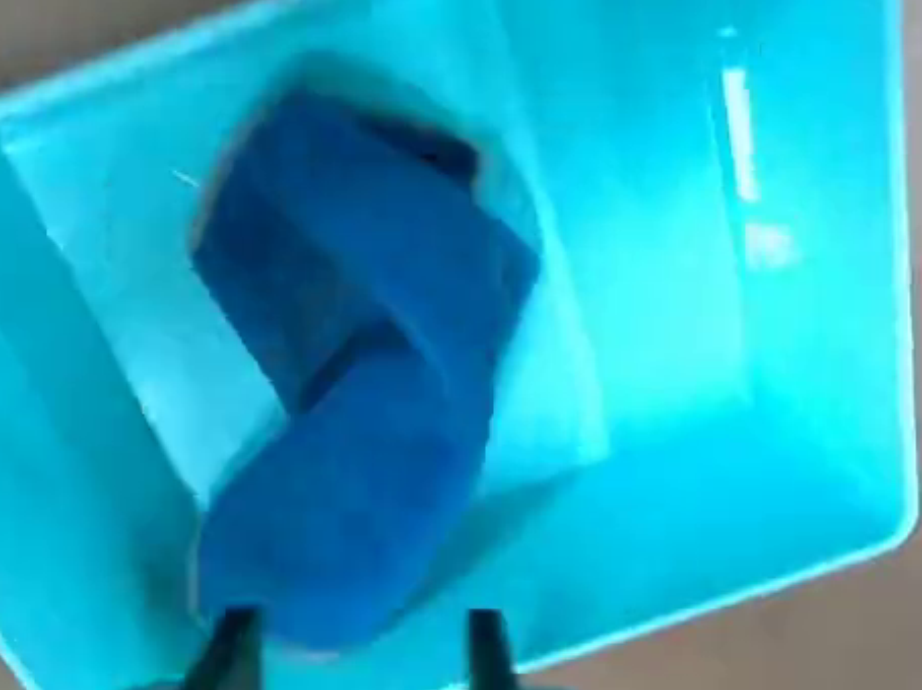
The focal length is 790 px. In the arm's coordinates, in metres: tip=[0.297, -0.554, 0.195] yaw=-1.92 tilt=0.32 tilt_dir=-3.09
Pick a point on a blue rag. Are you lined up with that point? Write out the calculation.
Blue rag: pixel (348, 250)
Where the gripper would land: (337, 340)
Error right in the image ~ 0.006 m
Error up in the image ~ 0.040 m
Image right, in the arm's axes = (cos(yaw), sin(yaw)) = (cos(-1.92), sin(-1.92)) = (-0.342, -0.940)
Image up, in the arm's axes = (-sin(yaw), cos(yaw)) = (0.940, -0.342)
Move = error right * image right + error up * image up = 0.006 * (-0.342, -0.940) + 0.040 * (0.940, -0.342) = (0.036, -0.019) m
Target = tip + move = (0.297, -0.554) + (0.036, -0.019) = (0.333, -0.573) m
Length of the move = sqrt(0.036**2 + (-0.019)**2) = 0.041 m
Lined up (within 0.02 m)? 0.041 >= 0.02, so no
